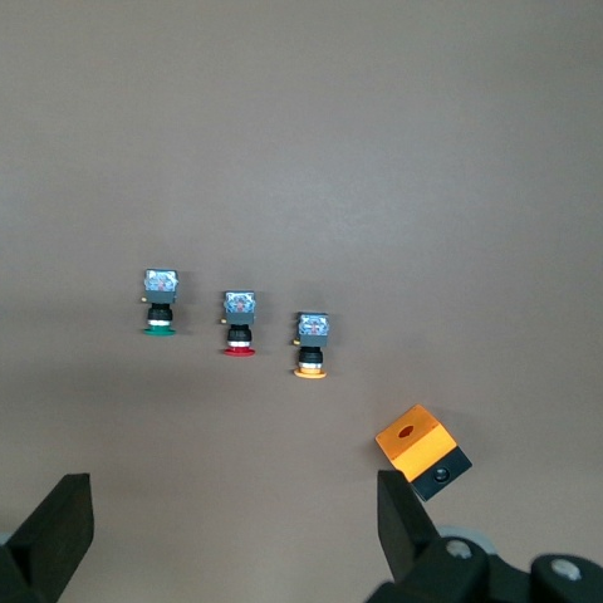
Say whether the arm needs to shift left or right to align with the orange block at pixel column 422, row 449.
Right
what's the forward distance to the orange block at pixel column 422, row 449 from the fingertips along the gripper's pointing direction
14.3 inches
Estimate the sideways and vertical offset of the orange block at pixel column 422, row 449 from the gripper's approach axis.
Right by 7.4 inches, down by 5.8 inches
